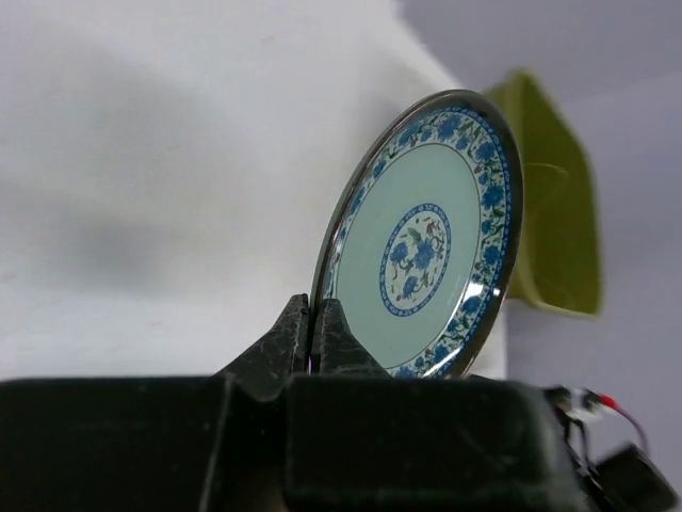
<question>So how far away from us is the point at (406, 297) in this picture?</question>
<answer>19.9 cm.</answer>
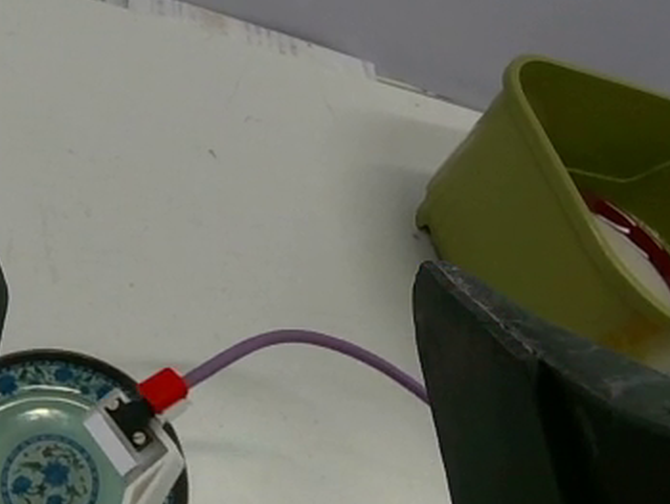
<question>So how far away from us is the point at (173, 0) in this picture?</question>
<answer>74.3 cm.</answer>
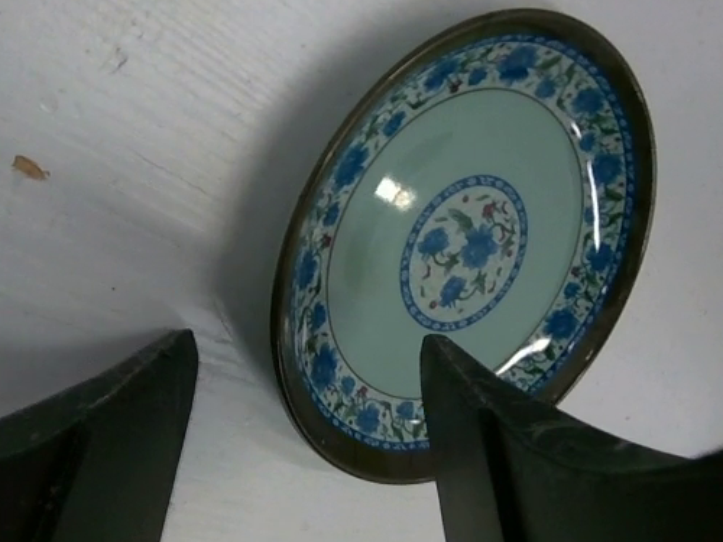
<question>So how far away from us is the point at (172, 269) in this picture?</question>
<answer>13.8 cm.</answer>
